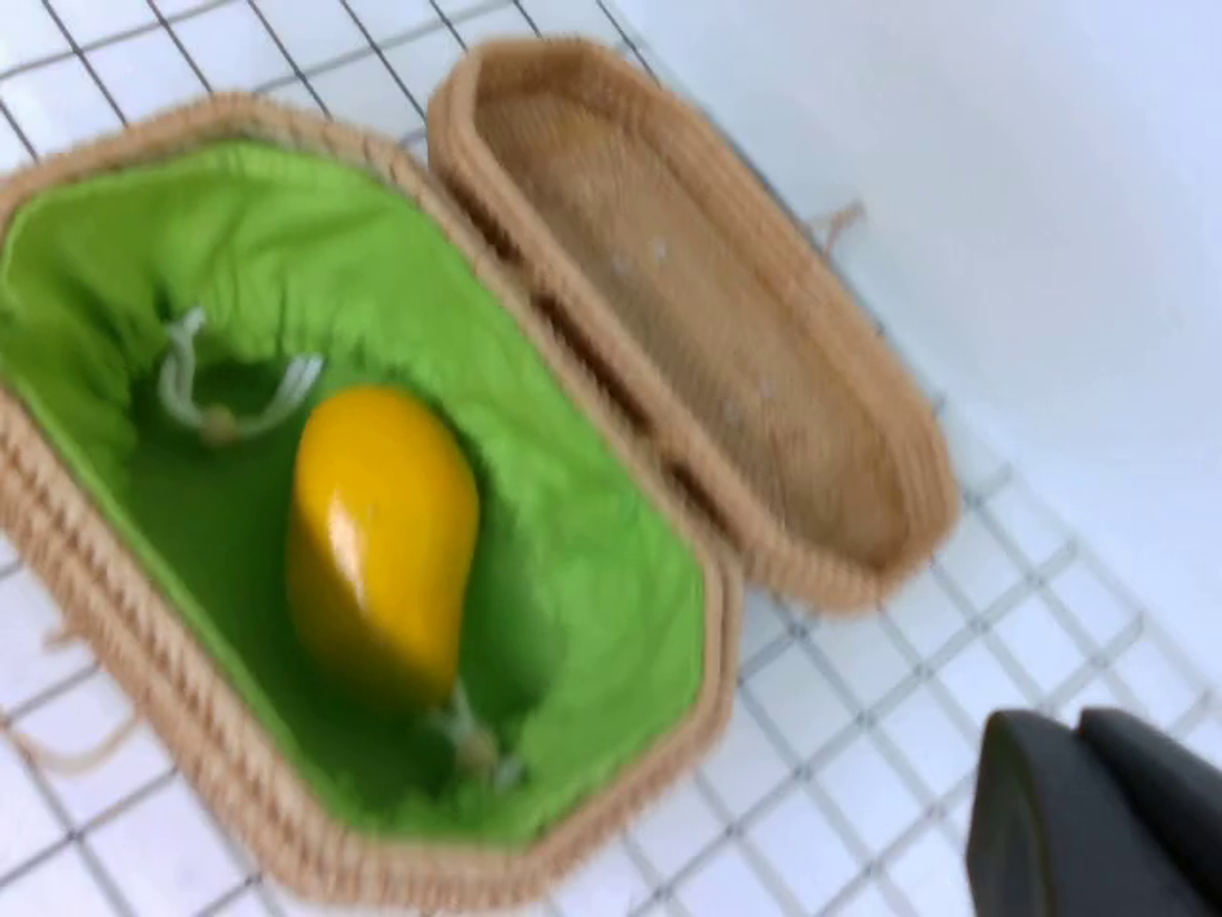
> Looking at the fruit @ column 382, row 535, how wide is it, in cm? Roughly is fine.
6 cm
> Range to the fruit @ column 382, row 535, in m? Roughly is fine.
0.37 m
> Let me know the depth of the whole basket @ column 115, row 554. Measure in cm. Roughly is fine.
31 cm
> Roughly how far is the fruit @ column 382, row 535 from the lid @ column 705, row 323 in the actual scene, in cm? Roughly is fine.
24 cm
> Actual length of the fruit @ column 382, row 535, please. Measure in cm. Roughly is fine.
10 cm
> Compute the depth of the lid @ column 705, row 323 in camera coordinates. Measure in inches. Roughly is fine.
22 in
